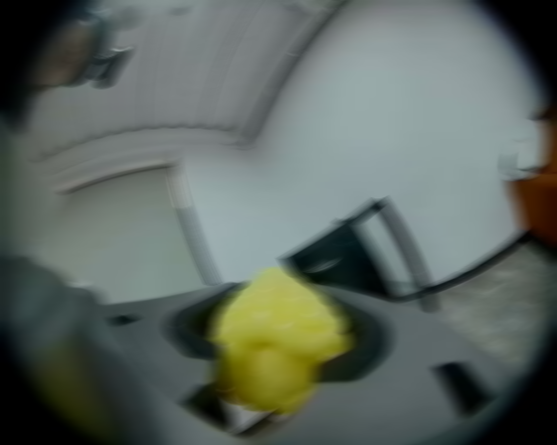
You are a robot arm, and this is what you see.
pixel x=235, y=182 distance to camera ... 1.35m
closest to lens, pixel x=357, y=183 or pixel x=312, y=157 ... Pixel x=357, y=183
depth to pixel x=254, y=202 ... 1.34m
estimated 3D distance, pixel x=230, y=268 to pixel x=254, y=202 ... 0.71m
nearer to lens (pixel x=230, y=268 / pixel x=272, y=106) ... Pixel x=230, y=268
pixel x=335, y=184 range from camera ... 1.13m
